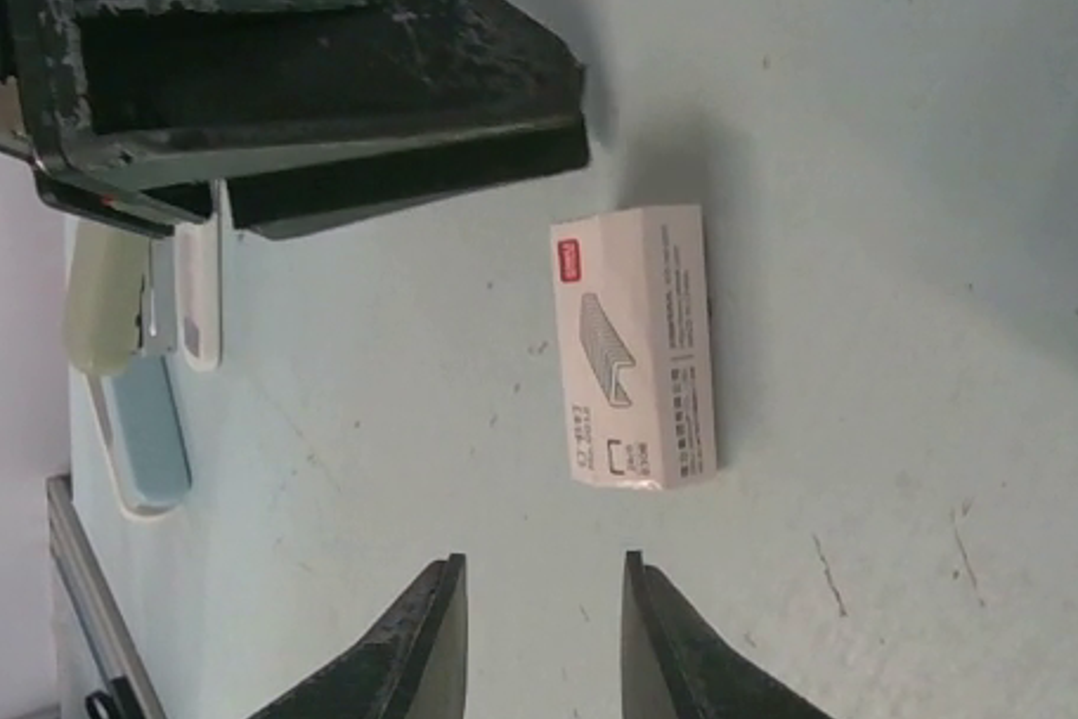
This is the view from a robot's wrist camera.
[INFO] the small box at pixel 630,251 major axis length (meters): 0.05
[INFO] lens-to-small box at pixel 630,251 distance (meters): 0.19
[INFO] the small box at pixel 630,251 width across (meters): 0.03
